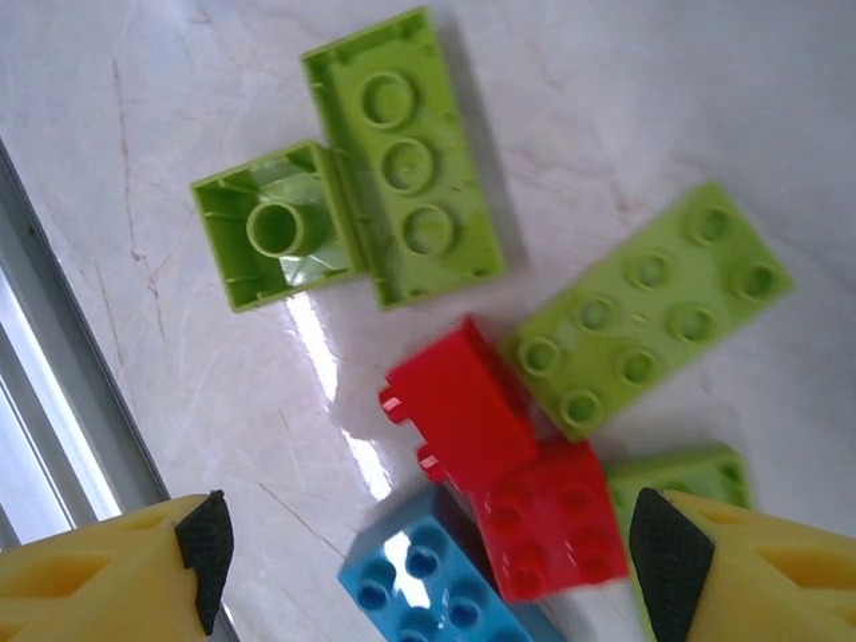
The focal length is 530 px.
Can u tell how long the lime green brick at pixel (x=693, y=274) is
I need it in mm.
It's about 63 mm long.
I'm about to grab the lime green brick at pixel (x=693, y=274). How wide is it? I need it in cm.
Approximately 3.1 cm.
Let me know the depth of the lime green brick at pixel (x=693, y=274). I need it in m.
I'd say 0.121 m.
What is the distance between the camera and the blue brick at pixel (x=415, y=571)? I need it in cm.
It's roughly 12.8 cm from the lens.
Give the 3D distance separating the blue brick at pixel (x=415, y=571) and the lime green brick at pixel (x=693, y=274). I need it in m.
About 0.097 m.
